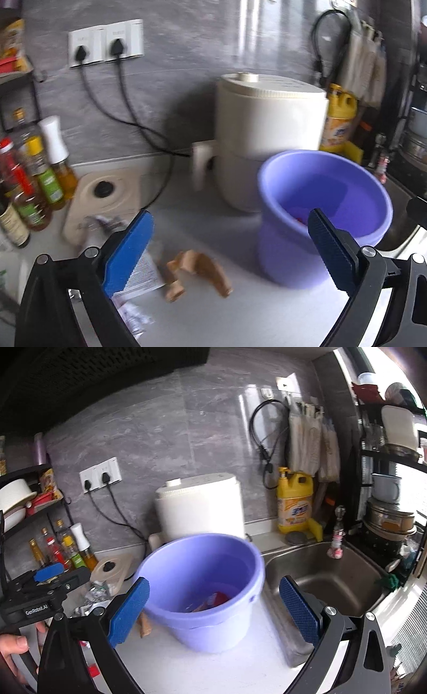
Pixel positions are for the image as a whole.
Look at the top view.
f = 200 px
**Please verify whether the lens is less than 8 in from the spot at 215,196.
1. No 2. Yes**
1. No

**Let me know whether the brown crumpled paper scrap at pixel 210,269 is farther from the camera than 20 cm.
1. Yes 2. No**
1. Yes

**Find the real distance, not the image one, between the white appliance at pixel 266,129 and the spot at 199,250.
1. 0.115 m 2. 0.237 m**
2. 0.237 m

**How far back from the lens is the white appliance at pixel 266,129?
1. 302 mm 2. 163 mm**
1. 302 mm

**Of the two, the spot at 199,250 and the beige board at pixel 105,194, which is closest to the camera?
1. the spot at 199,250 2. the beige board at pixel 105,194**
1. the spot at 199,250

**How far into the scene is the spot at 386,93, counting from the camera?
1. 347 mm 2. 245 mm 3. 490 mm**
3. 490 mm

